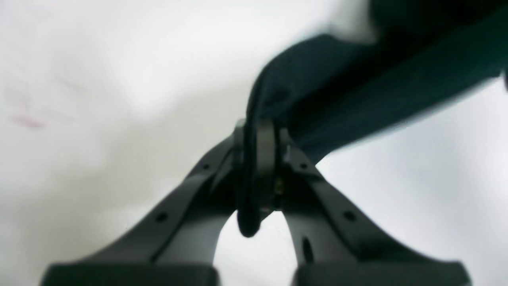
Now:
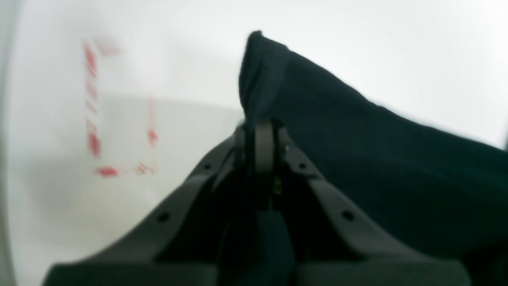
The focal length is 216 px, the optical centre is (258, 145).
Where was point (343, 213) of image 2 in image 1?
on the gripper
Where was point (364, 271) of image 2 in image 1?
on the gripper
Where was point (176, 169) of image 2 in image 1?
[87, 105]
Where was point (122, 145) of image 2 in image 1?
[35, 86]
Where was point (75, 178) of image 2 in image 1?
out of view
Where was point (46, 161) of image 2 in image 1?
out of view
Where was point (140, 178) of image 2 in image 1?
[51, 117]
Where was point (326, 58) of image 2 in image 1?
out of view
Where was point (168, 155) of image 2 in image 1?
[80, 92]
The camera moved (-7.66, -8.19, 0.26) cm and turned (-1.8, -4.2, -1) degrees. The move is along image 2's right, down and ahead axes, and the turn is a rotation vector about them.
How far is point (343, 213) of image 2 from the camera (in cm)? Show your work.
Same point in image 1: it moves with the camera, so can't triangulate
Estimated depth ≈ 6.5 cm
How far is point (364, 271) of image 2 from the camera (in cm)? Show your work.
Same point in image 1: it moves with the camera, so can't triangulate
Estimated depth ≈ 4.0 cm
